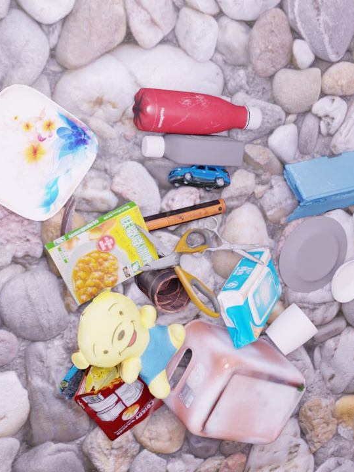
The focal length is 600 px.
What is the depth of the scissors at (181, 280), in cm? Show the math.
Edge pixels: (205, 229), (205, 314)
Physical span across the line of sight ≈ 15.0 cm
Span in the image = 314 - 229 = 85 px
Depth = focal length * physical span / span in the image = 600 * 15.0 / 85 = 105.9 cm
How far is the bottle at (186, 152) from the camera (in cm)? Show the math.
Edge pixels: (141, 147), (244, 152)
Physical span across the line of sight ≈ 18.4 cm
Span in the image = sqrt((244 - 141)^2 + (152 - 147)^2) = 103 px
Depth = focal length * physical span / span in the image = 600 * 18.4 / 103 = 107.2 cm
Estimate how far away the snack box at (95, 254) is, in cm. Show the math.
Edge pixels: (60, 275), (147, 229)
Physical span across the line of sight ≈ 17.2 cm
Span in the image = sqrt((147 - 60)^2 + (275 - 229)^2) = 98 px
Depth = focal length * physical span / span in the image = 600 * 17.2 / 98 = 105.3 cm
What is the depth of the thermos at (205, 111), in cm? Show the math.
Edge pixels: (132, 108), (262, 119)
Physical span across the line of sight ≈ 23.1 cm
Span in the image = sqrt((262 - 132)^2 + (119 - 108)^2) = 130 px
Depth = focal length * physical span / span in the image = 600 * 23.1 / 130 = 106.6 cm
